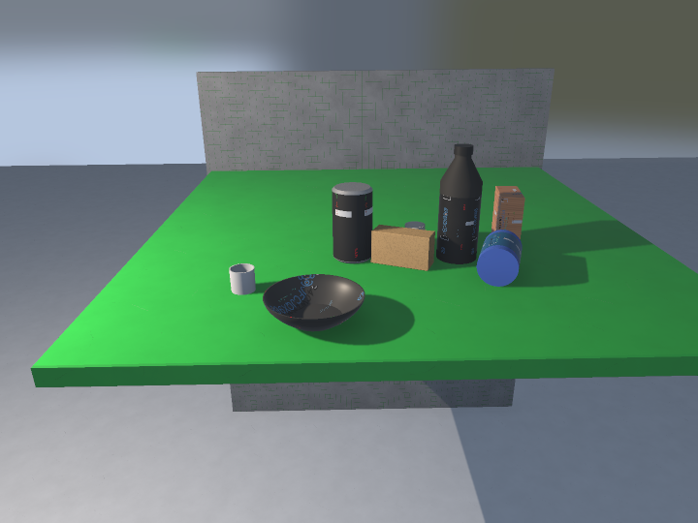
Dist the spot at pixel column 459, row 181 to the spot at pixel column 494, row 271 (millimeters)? 151
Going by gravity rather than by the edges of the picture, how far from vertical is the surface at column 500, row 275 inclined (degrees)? 0
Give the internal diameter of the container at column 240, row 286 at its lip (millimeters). 33
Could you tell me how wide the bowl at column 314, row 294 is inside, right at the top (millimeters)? 130
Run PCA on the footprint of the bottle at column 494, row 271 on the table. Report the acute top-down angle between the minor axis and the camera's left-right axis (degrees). 19
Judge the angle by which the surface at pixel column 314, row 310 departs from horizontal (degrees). 0
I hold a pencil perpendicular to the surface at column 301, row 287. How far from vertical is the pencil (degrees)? 50
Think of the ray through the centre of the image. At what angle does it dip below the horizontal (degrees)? 22
